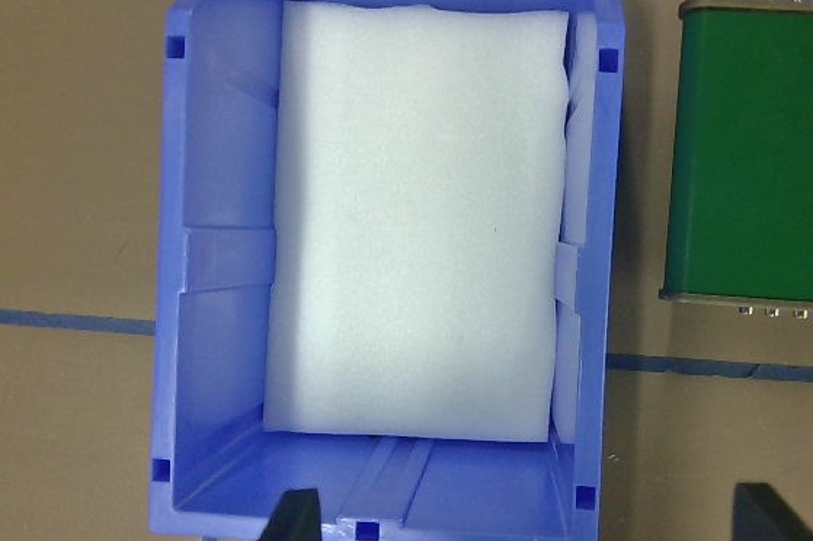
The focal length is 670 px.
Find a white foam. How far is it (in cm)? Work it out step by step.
Location: (418, 186)
Opposite edges: (407, 435), (427, 8)
Size in pixels = sqrt((427 - 407)**2 + (435 - 8)**2) = 427 px
True size ~ 24.7 cm
Distance = focal length * true size / size in pixels = 670 * 24.7 / 427 = 38.8 cm
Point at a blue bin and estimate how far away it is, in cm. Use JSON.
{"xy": [409, 495], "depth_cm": 32.6}
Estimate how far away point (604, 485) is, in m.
0.42
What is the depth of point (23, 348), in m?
0.44
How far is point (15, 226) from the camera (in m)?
0.44
